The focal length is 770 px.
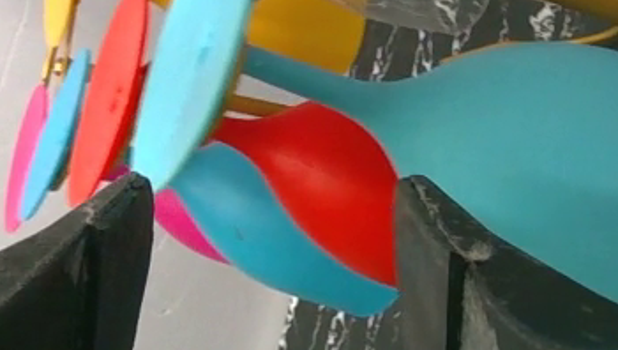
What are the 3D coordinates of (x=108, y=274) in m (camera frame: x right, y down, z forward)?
(-0.029, 0.014, 0.114)

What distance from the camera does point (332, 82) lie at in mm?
210

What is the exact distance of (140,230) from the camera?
5.36 inches

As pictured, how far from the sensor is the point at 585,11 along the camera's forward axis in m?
0.248

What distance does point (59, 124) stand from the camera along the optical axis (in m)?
0.312

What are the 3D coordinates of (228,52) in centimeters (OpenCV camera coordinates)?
(-1.7, -2.7, 16.4)

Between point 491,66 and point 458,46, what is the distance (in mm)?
426

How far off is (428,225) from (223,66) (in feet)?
0.231

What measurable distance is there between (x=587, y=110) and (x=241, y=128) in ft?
0.384

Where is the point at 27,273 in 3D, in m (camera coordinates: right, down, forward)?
(-0.034, 0.012, 0.093)

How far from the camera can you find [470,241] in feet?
0.346

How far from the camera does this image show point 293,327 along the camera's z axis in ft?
2.731

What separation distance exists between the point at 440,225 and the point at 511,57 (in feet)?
0.413

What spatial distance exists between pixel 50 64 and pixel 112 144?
21.2 centimetres

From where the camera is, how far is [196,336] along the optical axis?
846 millimetres

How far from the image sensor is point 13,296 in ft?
0.281

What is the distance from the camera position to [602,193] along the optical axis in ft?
0.680

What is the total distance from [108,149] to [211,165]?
0.102 meters
